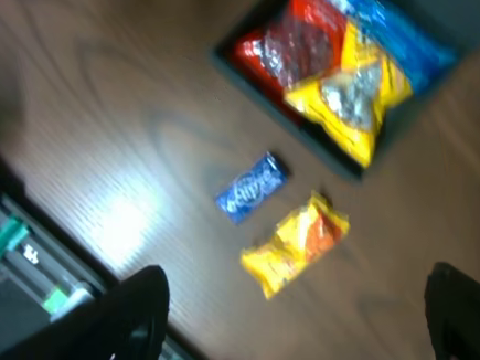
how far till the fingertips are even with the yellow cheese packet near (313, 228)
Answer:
10.2 inches.
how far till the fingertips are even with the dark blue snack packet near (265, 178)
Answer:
11.1 inches.
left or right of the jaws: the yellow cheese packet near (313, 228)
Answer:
Right.
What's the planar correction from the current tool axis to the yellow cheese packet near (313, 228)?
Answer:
Right: 0.8 inches, down: 6.4 inches.
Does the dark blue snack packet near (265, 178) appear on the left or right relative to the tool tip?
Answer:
Left.
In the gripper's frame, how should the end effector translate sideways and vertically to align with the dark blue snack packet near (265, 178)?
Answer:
Left: 1.4 inches, down: 4.5 inches.
